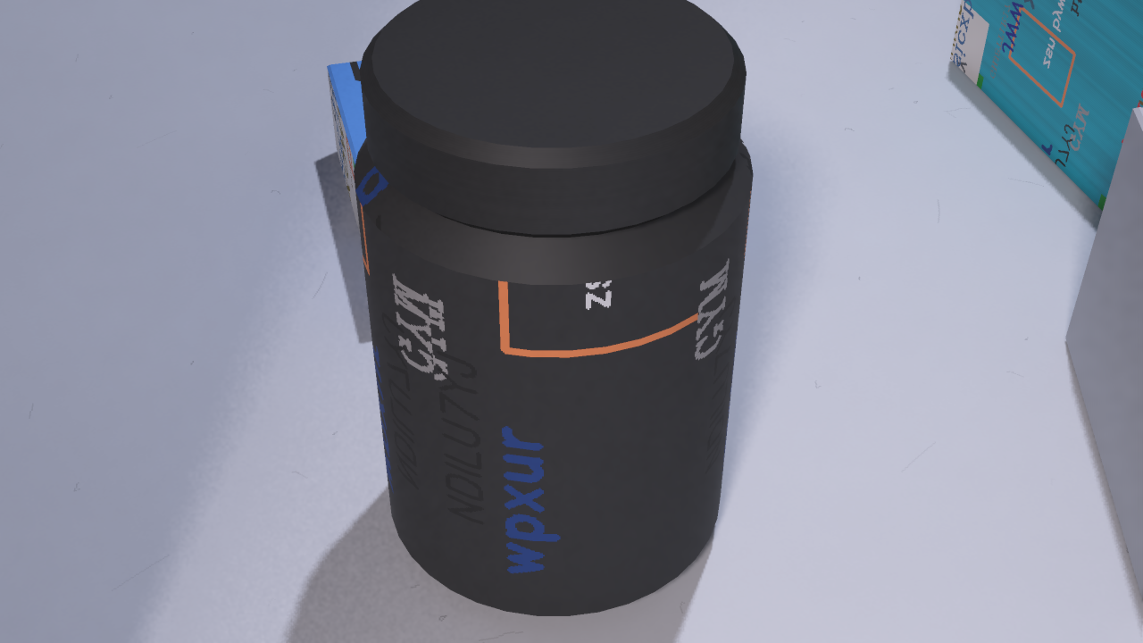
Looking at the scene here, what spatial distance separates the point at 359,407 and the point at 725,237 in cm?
11.3

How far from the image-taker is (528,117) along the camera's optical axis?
0.198 meters

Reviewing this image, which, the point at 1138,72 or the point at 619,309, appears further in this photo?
the point at 1138,72

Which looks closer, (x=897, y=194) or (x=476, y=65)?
(x=476, y=65)

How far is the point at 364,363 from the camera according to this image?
12.16 inches

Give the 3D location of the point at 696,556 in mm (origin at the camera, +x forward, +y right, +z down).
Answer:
(258, 23, 43)

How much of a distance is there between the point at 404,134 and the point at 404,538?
89 millimetres

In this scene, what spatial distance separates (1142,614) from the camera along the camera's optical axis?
0.840 ft

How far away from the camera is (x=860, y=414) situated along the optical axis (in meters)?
0.297

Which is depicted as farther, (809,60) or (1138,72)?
(809,60)

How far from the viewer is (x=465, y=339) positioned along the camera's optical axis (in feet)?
0.693

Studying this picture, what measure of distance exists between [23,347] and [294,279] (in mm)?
61

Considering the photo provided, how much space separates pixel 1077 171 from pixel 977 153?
0.087ft

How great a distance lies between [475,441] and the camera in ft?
0.736

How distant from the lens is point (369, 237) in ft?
0.713

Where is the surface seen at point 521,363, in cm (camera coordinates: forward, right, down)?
(21.1, -0.8, 0.6)

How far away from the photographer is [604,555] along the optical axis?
240 millimetres
